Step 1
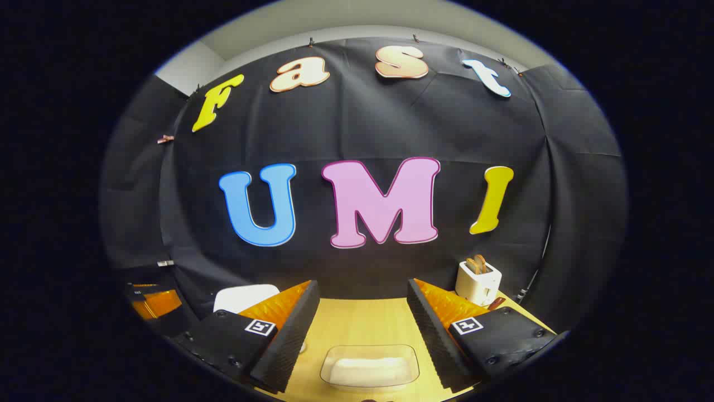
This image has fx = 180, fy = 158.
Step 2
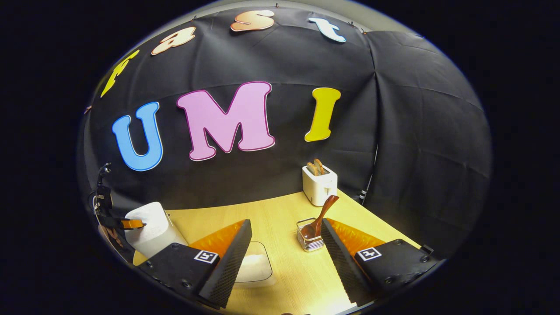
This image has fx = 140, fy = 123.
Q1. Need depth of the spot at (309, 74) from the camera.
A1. 0.491 m

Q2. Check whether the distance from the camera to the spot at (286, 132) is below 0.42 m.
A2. Nope

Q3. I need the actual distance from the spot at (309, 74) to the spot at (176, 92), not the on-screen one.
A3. 0.545 m

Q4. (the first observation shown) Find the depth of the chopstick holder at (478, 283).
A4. 0.460 m

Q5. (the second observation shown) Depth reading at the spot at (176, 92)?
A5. 0.353 m

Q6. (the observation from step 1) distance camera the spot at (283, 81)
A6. 0.462 m

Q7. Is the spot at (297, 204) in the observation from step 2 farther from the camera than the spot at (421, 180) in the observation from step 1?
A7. Yep

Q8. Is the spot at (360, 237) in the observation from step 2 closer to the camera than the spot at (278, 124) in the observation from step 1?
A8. Yep

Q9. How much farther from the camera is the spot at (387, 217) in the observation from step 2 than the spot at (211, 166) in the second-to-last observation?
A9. 0.137 m

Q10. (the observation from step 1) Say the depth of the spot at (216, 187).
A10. 0.506 m

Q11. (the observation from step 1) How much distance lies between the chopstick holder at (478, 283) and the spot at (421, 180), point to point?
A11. 0.448 m

